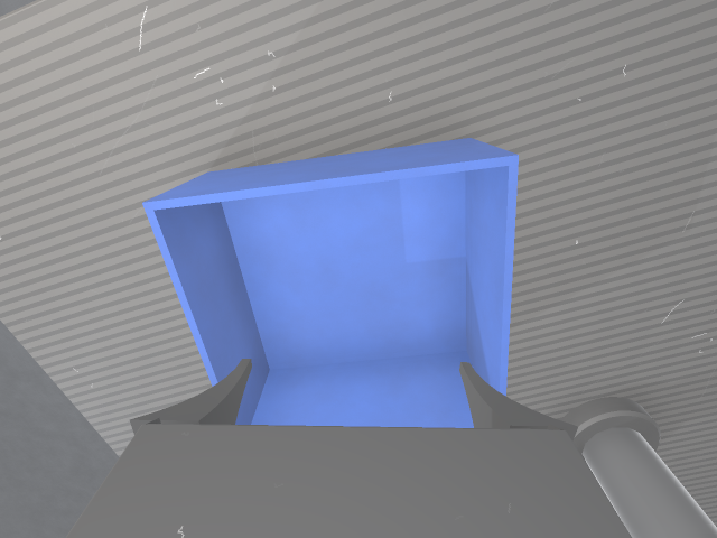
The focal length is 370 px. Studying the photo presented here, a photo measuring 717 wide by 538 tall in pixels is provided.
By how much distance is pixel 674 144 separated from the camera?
250mm

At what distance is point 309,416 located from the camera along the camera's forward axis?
0.905 feet

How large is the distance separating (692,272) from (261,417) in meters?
0.36

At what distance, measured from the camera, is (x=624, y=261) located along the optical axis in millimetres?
287

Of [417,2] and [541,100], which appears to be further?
[541,100]

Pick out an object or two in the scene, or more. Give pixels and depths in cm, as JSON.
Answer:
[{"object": "bin", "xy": [350, 280], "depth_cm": 29.3}]

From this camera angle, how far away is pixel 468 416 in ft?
0.84

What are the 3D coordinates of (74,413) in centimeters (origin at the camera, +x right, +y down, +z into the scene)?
(-99.0, 50.3, 127.8)

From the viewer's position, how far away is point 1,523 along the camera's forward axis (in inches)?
60.93

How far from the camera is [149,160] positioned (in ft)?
0.85

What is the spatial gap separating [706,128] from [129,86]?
385 mm

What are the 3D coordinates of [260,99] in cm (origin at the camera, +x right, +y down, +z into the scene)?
(-6.5, -11.1, 24.1)

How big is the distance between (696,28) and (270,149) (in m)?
0.28

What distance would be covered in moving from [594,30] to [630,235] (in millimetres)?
147

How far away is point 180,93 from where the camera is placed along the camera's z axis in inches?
9.47

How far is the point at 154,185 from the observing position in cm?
26.6
